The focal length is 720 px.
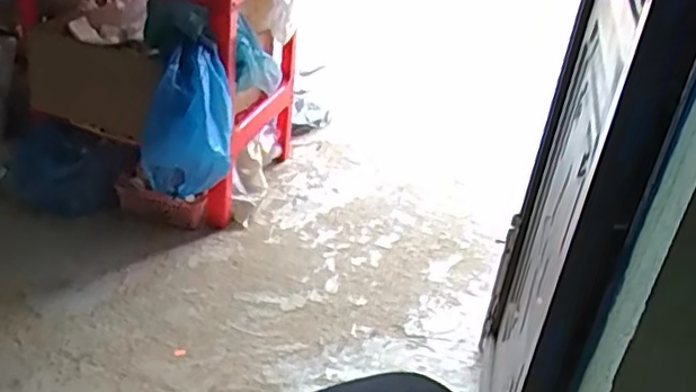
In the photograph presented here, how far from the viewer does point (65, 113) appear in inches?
64.98

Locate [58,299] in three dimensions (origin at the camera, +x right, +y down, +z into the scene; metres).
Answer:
(-0.582, 0.207, 1.435)

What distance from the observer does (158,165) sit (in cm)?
137.0

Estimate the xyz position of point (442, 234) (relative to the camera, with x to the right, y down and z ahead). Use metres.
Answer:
(0.232, 0.096, 1.764)

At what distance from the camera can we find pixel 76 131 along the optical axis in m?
1.682

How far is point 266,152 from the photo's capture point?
1.947m

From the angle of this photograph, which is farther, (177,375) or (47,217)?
(47,217)

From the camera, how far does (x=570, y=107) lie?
41.21 inches

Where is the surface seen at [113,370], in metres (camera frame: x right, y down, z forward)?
(-0.422, 0.313, 1.286)

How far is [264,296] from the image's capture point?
151.4 centimetres

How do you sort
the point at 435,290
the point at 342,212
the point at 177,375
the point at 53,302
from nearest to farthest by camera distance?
the point at 177,375
the point at 53,302
the point at 435,290
the point at 342,212

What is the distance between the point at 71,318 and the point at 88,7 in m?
0.909

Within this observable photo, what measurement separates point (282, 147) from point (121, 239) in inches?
20.31

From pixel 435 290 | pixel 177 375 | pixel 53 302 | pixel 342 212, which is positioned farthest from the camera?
pixel 342 212

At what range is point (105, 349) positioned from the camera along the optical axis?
133.0 centimetres

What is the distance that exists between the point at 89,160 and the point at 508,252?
945mm

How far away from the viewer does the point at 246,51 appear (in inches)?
62.46

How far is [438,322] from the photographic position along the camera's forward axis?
4.946 ft

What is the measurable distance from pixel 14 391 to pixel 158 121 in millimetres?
554

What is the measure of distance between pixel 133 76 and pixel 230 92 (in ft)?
0.707

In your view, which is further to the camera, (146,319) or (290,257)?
(290,257)

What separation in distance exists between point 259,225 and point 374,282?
323 mm

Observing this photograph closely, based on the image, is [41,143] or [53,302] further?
[41,143]
